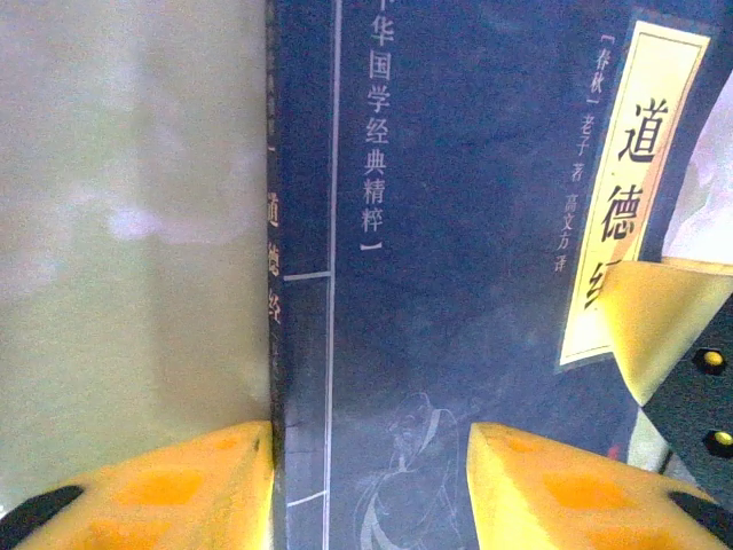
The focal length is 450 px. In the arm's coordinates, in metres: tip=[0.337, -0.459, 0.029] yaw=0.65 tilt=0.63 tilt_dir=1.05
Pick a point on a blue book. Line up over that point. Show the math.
Blue book: at (472, 155)
Spot straight below the gripper: (365, 410)
Error right in the image ≈ 0.024 m
Error up in the image ≈ 0.052 m
Image right, in the arm's axes = (cos(yaw), sin(yaw)) = (cos(0.65), sin(0.65)) = (0.796, 0.605)
Image up, in the arm's axes = (-sin(yaw), cos(yaw)) = (-0.605, 0.796)
Move = error right × image right + error up × image up = 0.024 × (0.796, 0.605) + 0.052 × (-0.605, 0.796) = (-0.012, 0.056) m
New position = tip + move = (0.337, -0.459) + (-0.012, 0.056) = (0.325, -0.403) m
Distance to move = √((-0.012)² + 0.056²) = 0.057 m
Lined up before the move (within 0.02 m)? 0.057 ≥ 0.02, so no
